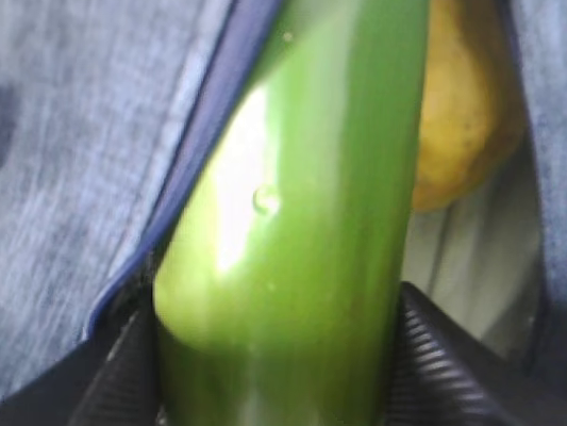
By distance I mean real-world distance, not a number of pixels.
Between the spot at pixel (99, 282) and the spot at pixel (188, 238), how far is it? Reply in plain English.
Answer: They're about 20 mm apart.
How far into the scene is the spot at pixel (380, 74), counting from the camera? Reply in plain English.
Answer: Around 79 mm.
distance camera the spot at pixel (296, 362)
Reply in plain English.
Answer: Looks like 90 mm.
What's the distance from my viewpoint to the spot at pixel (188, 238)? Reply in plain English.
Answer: Close to 87 mm.
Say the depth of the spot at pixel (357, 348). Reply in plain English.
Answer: I'd estimate 93 mm.
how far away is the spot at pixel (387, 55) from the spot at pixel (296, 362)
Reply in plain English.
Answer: It's about 52 mm.
